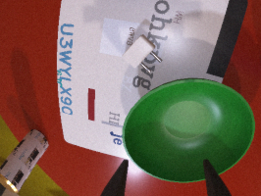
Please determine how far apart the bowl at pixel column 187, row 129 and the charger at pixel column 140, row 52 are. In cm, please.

13.5 centimeters

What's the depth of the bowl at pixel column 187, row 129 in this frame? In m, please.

0.236 meters

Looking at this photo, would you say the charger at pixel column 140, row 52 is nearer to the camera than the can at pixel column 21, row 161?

yes

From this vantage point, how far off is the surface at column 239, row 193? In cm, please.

30.3 centimeters

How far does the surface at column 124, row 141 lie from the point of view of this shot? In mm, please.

203 millimeters

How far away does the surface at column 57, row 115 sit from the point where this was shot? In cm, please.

28.4 centimeters

